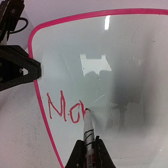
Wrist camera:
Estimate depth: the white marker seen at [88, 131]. ~4.0 inches.
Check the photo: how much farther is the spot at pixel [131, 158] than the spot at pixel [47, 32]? ~0.9 inches.
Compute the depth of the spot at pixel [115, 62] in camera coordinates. ~4.6 inches.
